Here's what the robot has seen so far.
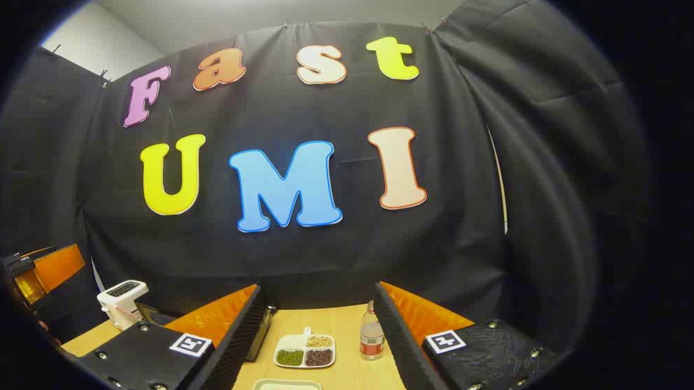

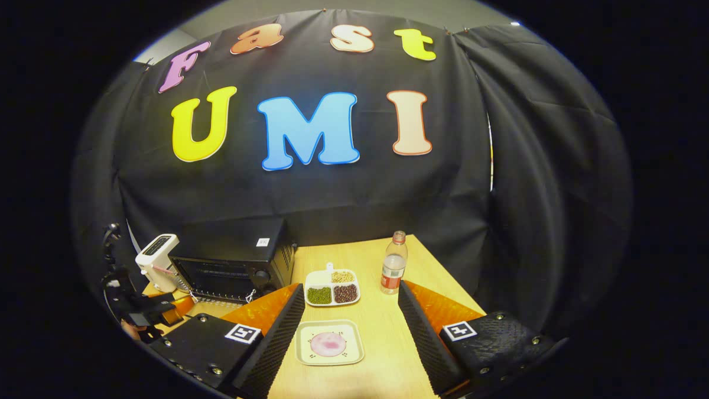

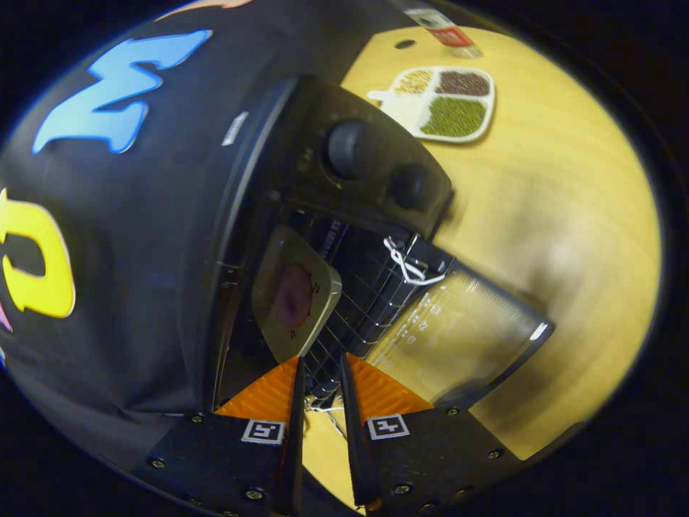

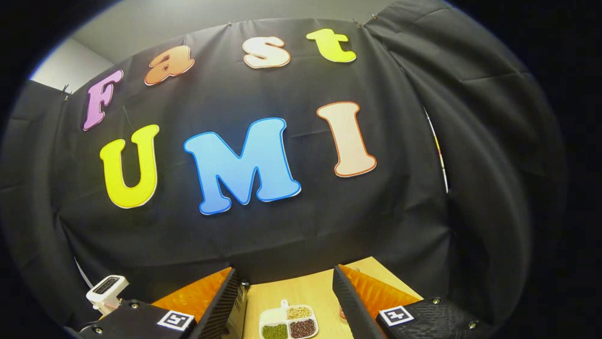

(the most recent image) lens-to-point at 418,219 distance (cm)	68
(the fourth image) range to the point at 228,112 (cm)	58
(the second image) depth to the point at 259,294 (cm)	39
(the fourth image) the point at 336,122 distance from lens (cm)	66
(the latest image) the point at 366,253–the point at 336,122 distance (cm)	58
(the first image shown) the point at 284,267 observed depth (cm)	68
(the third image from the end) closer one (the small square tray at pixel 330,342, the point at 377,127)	small square tray at pixel 330,342
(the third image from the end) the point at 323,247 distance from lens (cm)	74
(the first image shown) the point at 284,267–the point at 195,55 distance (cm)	107
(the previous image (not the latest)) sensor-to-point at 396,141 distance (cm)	13
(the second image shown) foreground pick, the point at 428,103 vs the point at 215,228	point at 215,228
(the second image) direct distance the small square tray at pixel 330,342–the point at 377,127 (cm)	75
